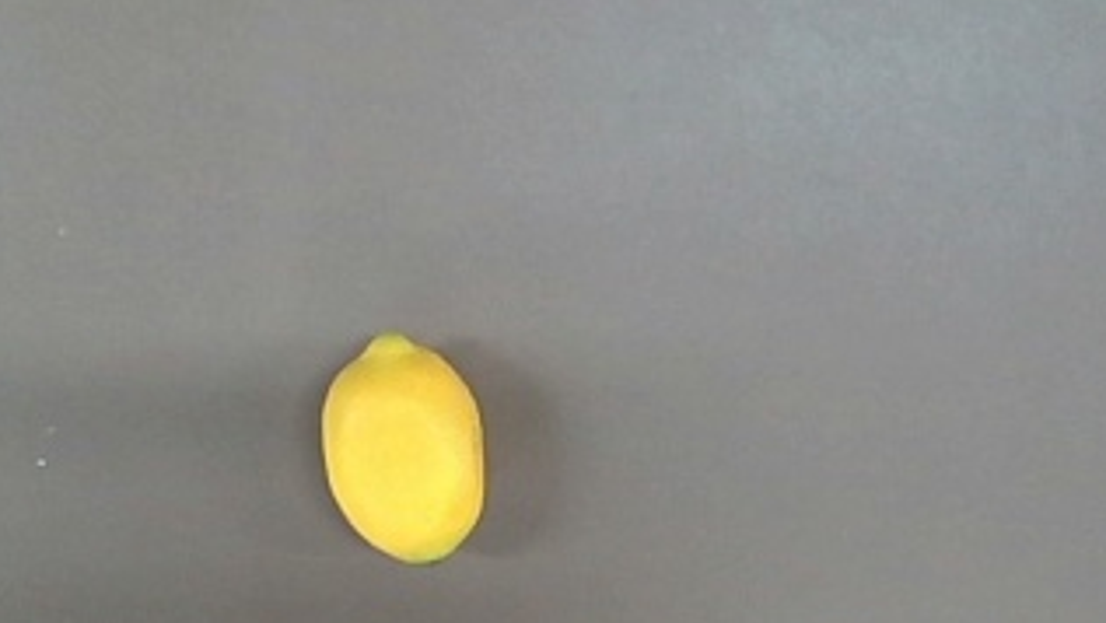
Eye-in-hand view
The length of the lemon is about 0.09 metres.
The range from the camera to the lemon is 0.52 metres.
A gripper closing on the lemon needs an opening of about 0.06 metres.
